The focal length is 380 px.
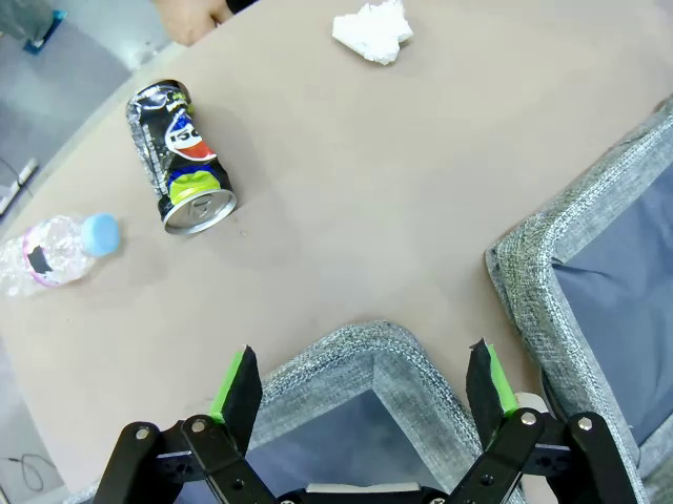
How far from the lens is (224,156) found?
0.268 metres

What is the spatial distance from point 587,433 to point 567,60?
278mm

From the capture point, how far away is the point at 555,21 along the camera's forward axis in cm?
23.7

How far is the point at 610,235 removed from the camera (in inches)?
8.29

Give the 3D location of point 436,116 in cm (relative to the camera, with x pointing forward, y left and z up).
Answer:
(24.6, -6.6, 9.8)

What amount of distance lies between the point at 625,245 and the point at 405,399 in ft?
0.594

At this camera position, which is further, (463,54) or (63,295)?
(63,295)

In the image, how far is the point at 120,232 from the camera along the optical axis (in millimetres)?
276

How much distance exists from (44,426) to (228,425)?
34.7cm

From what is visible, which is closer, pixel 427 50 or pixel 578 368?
pixel 578 368

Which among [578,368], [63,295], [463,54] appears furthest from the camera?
[63,295]

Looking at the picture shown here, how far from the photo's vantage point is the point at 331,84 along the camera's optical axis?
0.854 feet

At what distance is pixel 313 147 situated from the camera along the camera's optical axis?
0.257m

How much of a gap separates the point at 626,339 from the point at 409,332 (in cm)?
15.3

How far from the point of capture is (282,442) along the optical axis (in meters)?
0.232

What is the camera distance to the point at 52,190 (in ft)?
0.975

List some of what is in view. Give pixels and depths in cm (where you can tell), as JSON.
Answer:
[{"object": "crushed dark printed can", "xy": [181, 159], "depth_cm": 22.6}, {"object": "clear plastic bottle", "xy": [53, 253]}, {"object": "crumpled white paper wad", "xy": [374, 33], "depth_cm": 24.0}, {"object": "table", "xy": [347, 190], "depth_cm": 25.0}]

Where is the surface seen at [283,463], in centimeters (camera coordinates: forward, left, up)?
(23.0, 3.9, -13.9)
